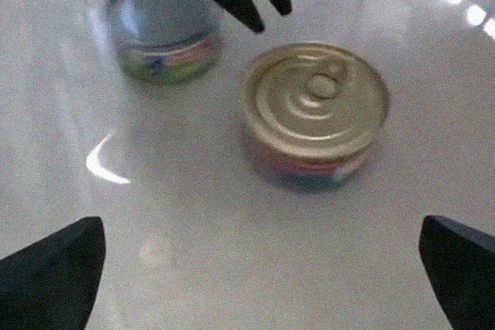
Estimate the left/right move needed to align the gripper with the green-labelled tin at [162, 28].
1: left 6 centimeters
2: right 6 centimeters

1

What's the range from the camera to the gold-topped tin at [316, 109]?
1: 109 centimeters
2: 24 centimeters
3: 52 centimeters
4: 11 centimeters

2

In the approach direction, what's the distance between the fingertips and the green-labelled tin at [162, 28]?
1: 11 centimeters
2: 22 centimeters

2

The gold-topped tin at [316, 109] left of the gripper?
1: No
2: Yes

1

